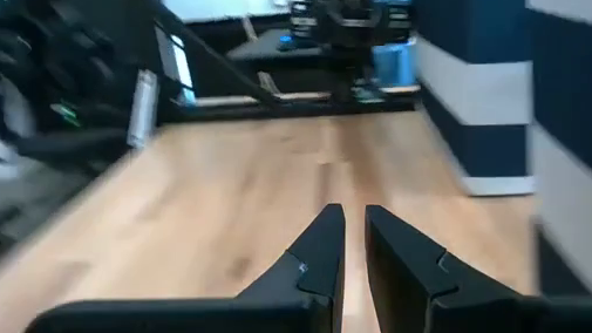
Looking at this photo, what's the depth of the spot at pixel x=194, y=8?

roughly 3.370 m

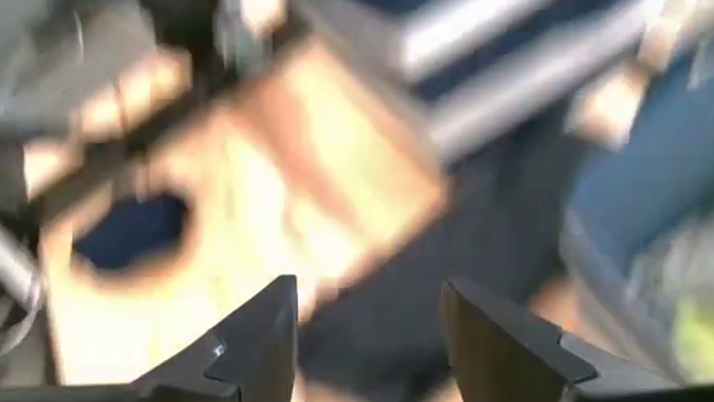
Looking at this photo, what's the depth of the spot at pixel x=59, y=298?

roughly 0.572 m

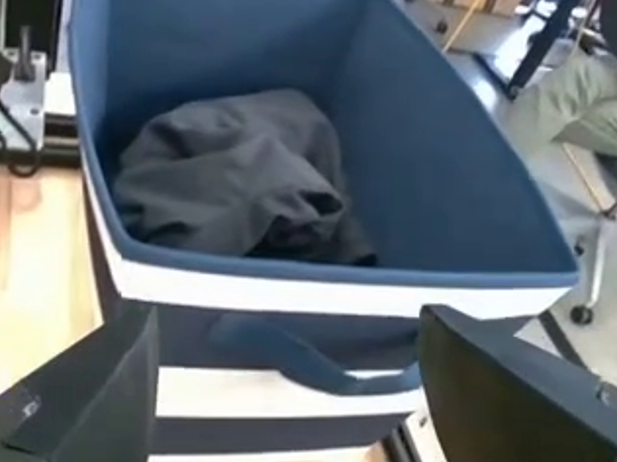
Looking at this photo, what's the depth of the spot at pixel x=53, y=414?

roughly 0.064 m

